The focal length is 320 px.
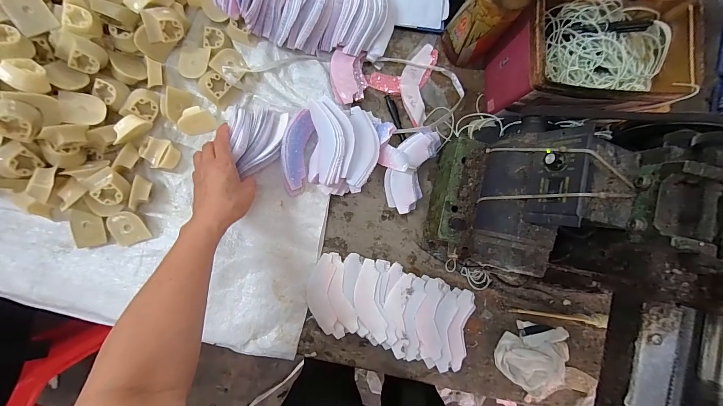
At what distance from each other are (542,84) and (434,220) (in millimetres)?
222

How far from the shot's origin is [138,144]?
0.454 metres

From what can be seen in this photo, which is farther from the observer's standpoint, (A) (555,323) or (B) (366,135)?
(A) (555,323)

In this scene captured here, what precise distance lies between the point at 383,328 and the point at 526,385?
25.4 cm

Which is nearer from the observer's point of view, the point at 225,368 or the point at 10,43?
the point at 10,43

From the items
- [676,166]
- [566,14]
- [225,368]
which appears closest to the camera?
[676,166]

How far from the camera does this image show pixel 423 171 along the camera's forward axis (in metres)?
0.524

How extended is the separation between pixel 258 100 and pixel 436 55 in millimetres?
290

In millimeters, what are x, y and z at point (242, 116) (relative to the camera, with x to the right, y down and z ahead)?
(-168, -122, 455)

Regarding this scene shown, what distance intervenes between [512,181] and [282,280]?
0.342 m

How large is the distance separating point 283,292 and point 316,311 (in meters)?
0.057

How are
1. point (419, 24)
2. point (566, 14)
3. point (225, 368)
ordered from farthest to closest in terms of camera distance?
point (225, 368), point (419, 24), point (566, 14)

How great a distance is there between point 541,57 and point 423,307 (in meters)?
0.376

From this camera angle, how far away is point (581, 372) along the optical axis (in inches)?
21.12

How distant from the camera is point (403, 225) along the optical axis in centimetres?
51.2

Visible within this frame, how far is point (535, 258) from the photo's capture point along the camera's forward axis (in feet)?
1.195

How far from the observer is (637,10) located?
46.4 cm

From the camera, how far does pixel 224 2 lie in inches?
17.59

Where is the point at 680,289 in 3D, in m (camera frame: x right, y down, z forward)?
(0.315, 0.086, 0.320)

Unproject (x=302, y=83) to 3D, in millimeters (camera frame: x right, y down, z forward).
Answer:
(-92, -184, 501)

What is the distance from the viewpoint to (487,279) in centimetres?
52.0

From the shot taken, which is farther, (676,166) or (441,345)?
(441,345)

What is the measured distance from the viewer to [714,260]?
29.2cm
